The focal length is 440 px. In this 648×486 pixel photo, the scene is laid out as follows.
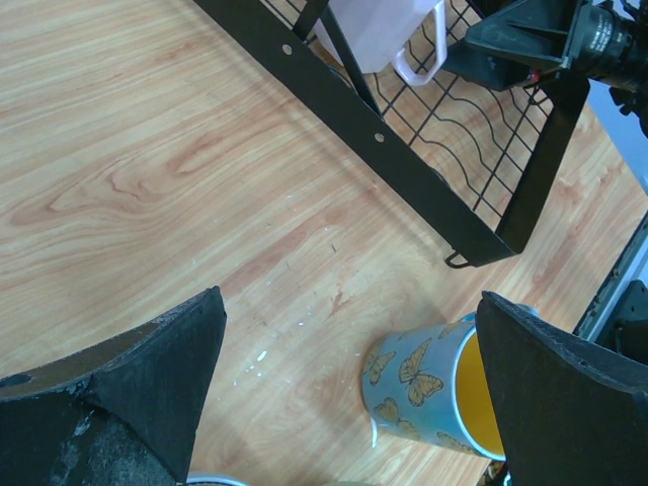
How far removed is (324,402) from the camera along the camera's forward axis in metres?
0.333

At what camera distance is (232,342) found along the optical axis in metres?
0.316

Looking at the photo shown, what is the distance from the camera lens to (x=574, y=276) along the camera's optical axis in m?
0.495

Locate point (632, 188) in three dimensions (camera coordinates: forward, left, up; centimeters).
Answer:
(59.9, -44.6, 7.9)

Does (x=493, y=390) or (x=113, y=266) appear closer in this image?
(x=493, y=390)

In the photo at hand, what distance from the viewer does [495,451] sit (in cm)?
25.0

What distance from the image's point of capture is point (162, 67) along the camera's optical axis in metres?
0.346

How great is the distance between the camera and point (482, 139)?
0.484 metres

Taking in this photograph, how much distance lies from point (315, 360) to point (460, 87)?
1.142 feet

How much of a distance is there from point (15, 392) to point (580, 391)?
9.4 centimetres

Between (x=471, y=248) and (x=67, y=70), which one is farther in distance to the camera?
(x=471, y=248)

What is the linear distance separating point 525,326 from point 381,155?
27.5cm

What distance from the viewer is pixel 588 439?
7.5 centimetres

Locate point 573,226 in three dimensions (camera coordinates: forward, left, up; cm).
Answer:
(51.8, -30.8, 2.1)

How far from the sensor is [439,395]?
10.11 inches

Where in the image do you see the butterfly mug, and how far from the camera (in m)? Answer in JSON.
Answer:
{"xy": [419, 385], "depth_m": 0.275}

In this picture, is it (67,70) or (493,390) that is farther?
(67,70)

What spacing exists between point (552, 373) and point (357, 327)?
27.6cm
